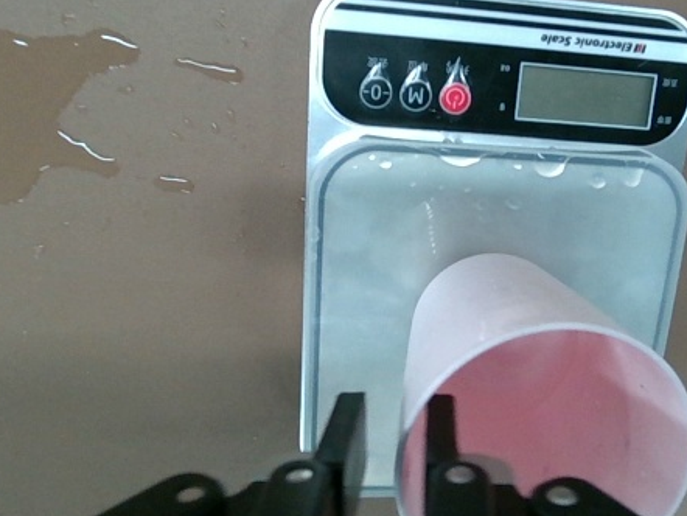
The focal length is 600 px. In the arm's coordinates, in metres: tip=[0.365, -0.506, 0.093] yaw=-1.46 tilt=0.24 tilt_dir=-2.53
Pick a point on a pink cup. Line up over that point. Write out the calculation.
Pink cup: at (563, 395)
Where the gripper would land: (394, 431)
Error right in the image ≈ 0.067 m
Error up in the image ≈ -0.032 m (measured in the arm's xy plane; from this camera angle, the point appears above the landing spot)
Image right, in the arm's axes = (cos(yaw), sin(yaw)) = (cos(-1.46), sin(-1.46)) = (0.111, -0.994)
Image up, in the arm's axes = (-sin(yaw), cos(yaw)) = (0.994, 0.111)
Move = error right · image right + error up · image up = 0.067 · (0.111, -0.994) + (-0.032) · (0.994, 0.111) = (-0.024, -0.070) m
Target = tip + move = (0.365, -0.506) + (-0.024, -0.070) = (0.341, -0.576) m
Distance to move = √((-0.024)² + (-0.070)²) = 0.074 m
Lined up to begin with (within 0.02 m)? 0.074 ≥ 0.02, so no
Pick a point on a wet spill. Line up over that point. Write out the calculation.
Wet spill: at (3, 84)
Where the gripper would land: (394, 431)
Error right in the image ≈ -0.137 m
Error up in the image ≈ 0.087 m
Image right, in the arm's axes = (cos(yaw), sin(yaw)) = (cos(-1.46), sin(-1.46)) = (0.111, -0.994)
Image up, in the arm's axes = (-sin(yaw), cos(yaw)) = (0.994, 0.111)
Move = error right · image right + error up · image up = -0.137 · (0.111, -0.994) + 0.087 · (0.994, 0.111) = (0.071, 0.146) m
Target = tip + move = (0.365, -0.506) + (0.071, 0.146) = (0.436, -0.360) m
Distance to move = √(0.071² + 0.146²) = 0.162 m
Lined up to begin with (within 0.02 m)? 0.162 ≥ 0.02, so no
